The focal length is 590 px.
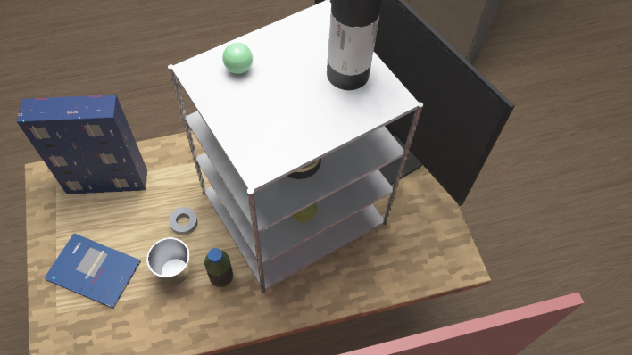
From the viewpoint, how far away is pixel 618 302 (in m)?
2.093

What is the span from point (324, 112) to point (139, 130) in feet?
5.209

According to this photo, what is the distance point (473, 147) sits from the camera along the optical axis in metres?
1.130

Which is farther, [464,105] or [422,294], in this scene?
[422,294]

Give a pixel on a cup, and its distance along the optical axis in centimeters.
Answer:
[170, 260], 133.5 centimeters

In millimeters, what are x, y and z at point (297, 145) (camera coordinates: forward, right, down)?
(961, -30, -52)

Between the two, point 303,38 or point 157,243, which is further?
point 157,243

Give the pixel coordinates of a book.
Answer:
(93, 270)

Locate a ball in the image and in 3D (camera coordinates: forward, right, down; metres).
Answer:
[237,58], at (0.992, -0.132, -0.201)

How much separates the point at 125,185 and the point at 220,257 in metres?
0.349

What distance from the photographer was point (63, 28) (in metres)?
2.672

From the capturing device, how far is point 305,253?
134.9 centimetres

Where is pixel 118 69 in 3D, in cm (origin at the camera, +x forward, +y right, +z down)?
(256.2, -86.7, -47.5)

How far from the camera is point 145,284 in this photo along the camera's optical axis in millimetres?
1309

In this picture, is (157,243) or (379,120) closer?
(379,120)

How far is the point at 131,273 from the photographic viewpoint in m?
1.310

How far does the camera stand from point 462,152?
3.835 ft

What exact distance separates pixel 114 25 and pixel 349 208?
191.9cm

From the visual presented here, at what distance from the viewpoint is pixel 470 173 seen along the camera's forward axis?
3.878 feet

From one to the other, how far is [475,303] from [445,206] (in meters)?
0.777
